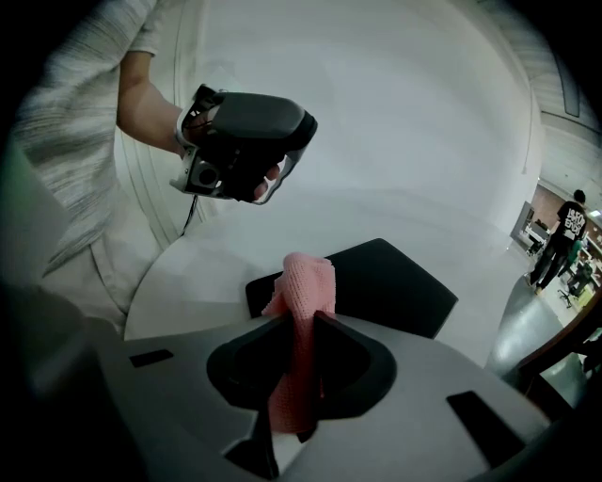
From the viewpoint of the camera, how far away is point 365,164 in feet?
1.550

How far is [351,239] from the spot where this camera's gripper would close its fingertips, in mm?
186

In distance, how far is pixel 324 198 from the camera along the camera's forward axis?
43.5 centimetres

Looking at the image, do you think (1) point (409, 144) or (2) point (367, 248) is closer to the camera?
(2) point (367, 248)

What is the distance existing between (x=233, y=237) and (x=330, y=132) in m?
0.444

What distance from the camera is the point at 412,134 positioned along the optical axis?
1.317ft

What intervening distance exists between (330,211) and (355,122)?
34.4 cm

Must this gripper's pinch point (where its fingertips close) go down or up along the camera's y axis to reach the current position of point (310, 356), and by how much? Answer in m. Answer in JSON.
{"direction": "down", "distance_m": 0.037}

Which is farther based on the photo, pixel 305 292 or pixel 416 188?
pixel 416 188

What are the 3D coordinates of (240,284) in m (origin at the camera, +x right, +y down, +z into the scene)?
(-0.088, 0.062, 0.185)

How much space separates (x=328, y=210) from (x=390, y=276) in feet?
0.759

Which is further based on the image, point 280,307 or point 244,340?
point 280,307

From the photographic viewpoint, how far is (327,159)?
0.456 meters

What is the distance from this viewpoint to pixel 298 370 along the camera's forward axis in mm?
91

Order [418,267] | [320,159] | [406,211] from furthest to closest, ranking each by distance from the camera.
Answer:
[320,159], [406,211], [418,267]

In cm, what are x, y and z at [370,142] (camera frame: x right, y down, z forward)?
(24.4, -35.4, 42.5)

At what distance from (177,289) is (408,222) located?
0.509 metres

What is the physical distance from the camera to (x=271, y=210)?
0.374 metres

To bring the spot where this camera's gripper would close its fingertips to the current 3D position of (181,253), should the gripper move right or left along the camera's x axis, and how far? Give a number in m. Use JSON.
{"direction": "left", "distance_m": 0.267}

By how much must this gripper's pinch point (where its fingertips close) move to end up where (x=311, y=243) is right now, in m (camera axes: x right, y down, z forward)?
(0.023, -0.048, 0.144)

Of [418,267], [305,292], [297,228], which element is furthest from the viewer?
[297,228]

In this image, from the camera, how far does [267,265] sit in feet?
0.693

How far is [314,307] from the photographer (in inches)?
3.93

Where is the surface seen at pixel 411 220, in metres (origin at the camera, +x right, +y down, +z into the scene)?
(0.287, -0.052, 0.320)

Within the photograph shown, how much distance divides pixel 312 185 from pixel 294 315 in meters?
0.484

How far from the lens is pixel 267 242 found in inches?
10.20

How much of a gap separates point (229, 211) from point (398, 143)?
0.660m
